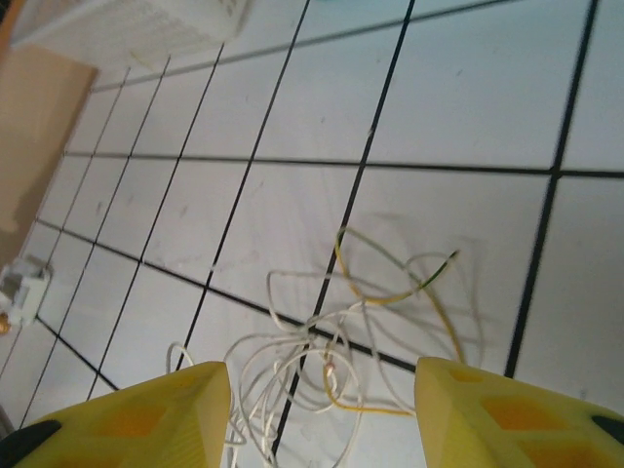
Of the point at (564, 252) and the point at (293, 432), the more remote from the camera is the point at (293, 432).
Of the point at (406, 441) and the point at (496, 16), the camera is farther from the point at (496, 16).
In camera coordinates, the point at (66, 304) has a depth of forty centimetres.
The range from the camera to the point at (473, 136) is nineteen centimetres.
